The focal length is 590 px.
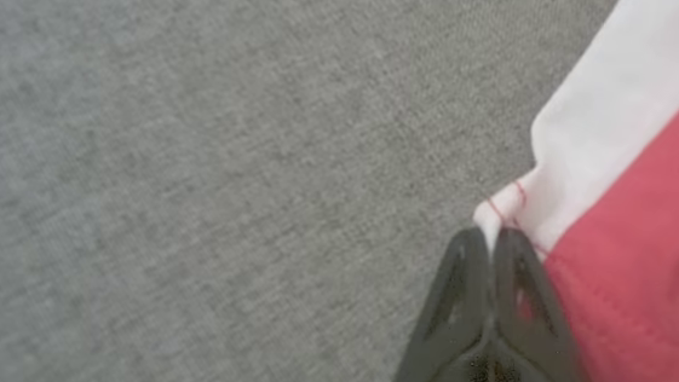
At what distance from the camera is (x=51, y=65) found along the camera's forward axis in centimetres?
11.1

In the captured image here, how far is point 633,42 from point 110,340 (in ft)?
0.321

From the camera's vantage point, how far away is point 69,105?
10.8 centimetres

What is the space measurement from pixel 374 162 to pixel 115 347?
0.157 feet

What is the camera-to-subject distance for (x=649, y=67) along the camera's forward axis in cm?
9.6

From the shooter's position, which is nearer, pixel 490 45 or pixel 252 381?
pixel 252 381

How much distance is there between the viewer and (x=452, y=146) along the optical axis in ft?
0.351

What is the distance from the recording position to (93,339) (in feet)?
0.309

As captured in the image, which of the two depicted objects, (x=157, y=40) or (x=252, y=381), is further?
(x=157, y=40)

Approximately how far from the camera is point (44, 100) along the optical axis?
4.27 inches

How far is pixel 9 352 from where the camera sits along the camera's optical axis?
9.3 centimetres

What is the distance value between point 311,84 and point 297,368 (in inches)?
1.95

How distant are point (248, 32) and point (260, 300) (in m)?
0.050

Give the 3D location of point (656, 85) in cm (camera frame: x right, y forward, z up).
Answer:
(5.5, 9.5, 1.9)

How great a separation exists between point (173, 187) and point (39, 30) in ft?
0.124

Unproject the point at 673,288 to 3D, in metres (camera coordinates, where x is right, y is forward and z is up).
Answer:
(0.050, 0.081, -0.015)

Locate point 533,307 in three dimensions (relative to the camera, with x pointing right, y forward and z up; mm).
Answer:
(28, 82, -17)

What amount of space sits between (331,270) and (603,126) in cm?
5.3

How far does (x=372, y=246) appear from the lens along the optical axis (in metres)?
0.100

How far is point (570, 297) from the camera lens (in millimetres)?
88
